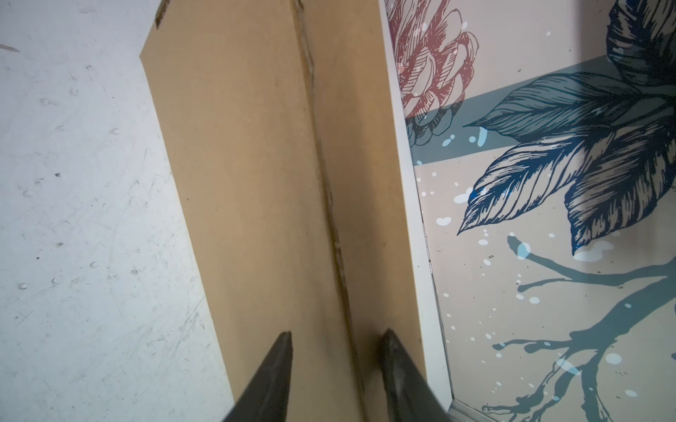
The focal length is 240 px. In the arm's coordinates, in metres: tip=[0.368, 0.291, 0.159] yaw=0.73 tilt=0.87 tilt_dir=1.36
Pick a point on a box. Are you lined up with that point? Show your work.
Box: pixel (238, 164)
Going straight down, the gripper lands at: (334, 343)
Error right in the picture ≈ -0.019 m
Error up in the picture ≈ 0.070 m
Picture right, in the arm's axes = (cos(yaw), sin(yaw)) = (cos(0.73), sin(0.73)) = (0.745, 0.667)
Picture up, in the arm's axes = (-sin(yaw), cos(yaw)) = (-0.667, 0.745)
Move = error right · picture right + error up · picture up = -0.019 · (0.745, 0.667) + 0.070 · (-0.667, 0.745) = (-0.061, 0.039) m
Target = tip + move = (0.368, 0.291) + (-0.061, 0.039) = (0.307, 0.330) m
Distance to move = √((-0.061)² + 0.039²) = 0.072 m
Lined up (within 0.02 m)? 0.072 ≥ 0.02, so no
